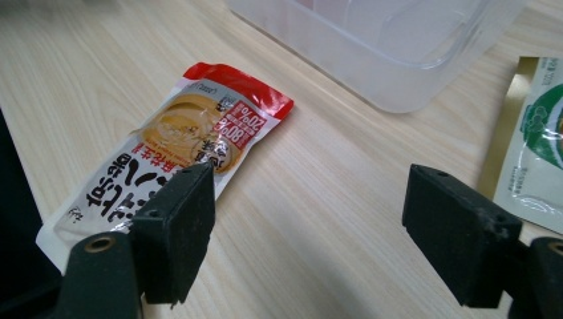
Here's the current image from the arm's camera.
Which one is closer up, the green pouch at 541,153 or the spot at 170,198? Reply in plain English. Looking at the green pouch at 541,153 and the spot at 170,198, what sits nearer the lens is the spot at 170,198.
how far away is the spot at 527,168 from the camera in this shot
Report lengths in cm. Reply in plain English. In this image, the depth of the spot at 527,168 is roughly 16.1 cm.
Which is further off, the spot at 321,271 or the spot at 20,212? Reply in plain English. Between the spot at 321,271 and the spot at 20,212, the object deeper in the scene is the spot at 20,212.
